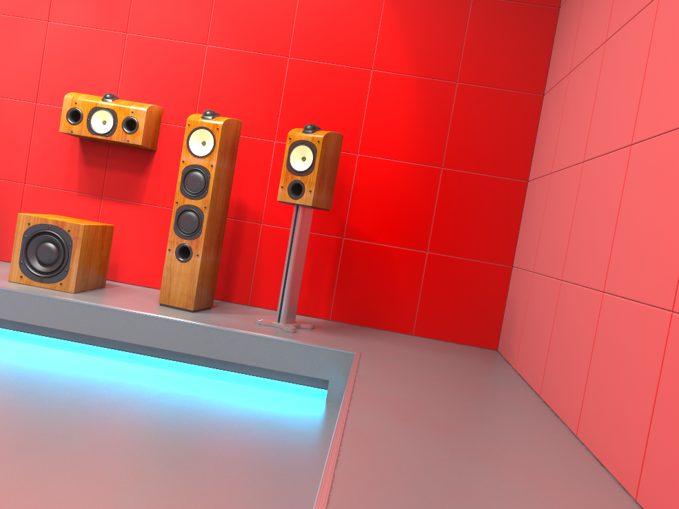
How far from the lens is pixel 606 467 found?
1.80 metres

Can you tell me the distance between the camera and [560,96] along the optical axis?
3.11 metres

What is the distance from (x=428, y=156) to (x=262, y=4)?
1.33m

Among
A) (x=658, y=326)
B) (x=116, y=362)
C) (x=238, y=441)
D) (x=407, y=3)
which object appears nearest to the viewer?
(x=658, y=326)

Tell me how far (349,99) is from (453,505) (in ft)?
8.74

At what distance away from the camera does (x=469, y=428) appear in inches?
77.9

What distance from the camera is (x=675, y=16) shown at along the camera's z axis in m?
1.85

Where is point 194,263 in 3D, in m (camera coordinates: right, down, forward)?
(-0.75, 0.05, 3.15)

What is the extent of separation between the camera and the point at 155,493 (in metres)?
1.72

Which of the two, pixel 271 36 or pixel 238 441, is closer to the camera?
pixel 238 441

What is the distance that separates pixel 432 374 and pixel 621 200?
42.8 inches

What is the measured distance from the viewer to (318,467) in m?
2.09

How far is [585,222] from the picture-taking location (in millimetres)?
2371

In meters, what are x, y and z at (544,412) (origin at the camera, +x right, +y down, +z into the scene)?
(0.78, 0.60, 2.33)

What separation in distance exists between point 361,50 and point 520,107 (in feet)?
3.21

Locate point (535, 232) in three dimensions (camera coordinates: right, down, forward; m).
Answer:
(1.01, -0.11, 3.14)

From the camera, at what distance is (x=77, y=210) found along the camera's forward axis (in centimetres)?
375

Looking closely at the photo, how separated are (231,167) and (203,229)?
0.39 meters

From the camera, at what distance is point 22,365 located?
2638mm

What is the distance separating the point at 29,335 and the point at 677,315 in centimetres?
294

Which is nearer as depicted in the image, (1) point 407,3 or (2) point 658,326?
(2) point 658,326

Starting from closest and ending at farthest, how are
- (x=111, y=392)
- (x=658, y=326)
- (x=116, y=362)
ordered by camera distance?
(x=658, y=326) < (x=111, y=392) < (x=116, y=362)

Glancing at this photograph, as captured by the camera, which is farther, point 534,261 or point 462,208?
point 462,208
